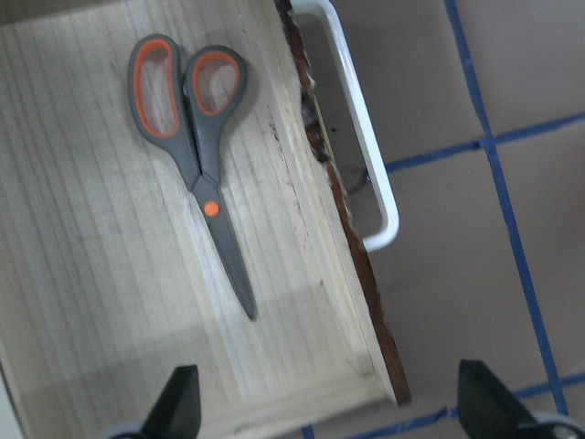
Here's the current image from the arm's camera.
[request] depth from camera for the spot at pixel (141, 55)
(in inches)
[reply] about 11.2 inches
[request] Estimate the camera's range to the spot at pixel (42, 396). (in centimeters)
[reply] about 27.2 centimeters
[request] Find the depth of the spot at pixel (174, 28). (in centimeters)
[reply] about 29.2 centimeters
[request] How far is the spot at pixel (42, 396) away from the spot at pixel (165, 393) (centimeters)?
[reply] about 20.3 centimeters
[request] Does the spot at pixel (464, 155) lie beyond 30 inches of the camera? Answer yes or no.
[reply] no
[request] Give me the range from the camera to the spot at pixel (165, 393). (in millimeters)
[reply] about 125 millimeters
